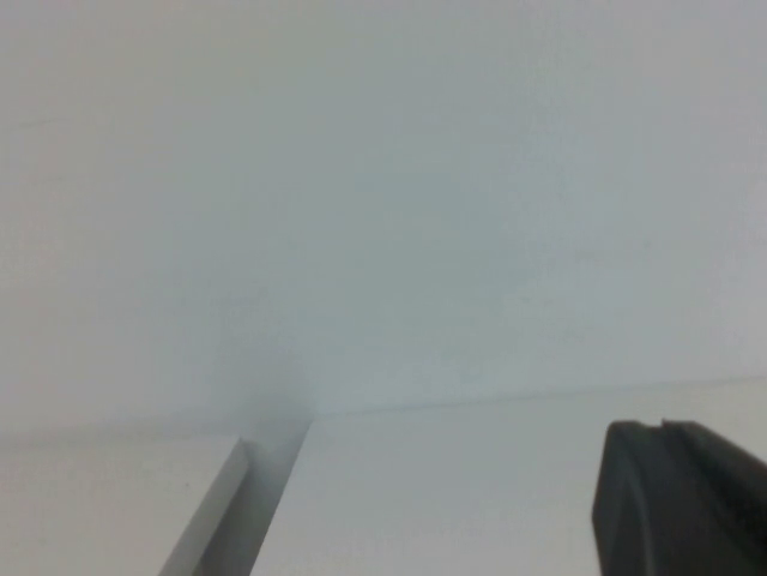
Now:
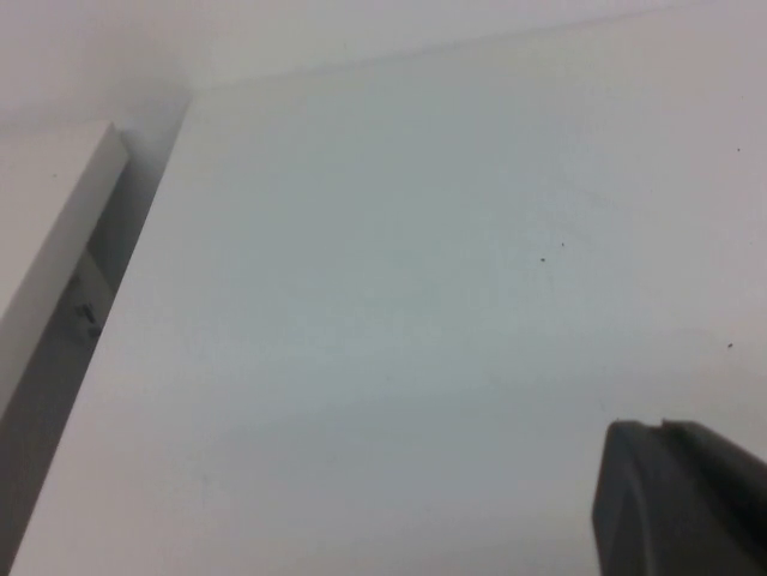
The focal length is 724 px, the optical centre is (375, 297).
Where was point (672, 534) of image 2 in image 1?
on the gripper
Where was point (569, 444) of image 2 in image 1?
out of view
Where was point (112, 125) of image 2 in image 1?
[240, 438]
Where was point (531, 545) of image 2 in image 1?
out of view
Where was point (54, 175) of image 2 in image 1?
[190, 490]
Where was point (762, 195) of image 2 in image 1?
out of view
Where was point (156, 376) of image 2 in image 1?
out of view
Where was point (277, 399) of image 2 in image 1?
out of view
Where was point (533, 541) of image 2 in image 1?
out of view
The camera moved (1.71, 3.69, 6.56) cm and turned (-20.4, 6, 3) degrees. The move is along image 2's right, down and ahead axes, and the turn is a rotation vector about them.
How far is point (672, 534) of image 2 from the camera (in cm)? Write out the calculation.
Match in image 1: it moves with the camera, so can't triangulate
Depth by eye ≈ 7.9 cm
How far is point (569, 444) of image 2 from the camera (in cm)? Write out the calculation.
Match in image 1: out of view, so can't triangulate
Depth by eye ≈ 26.1 cm
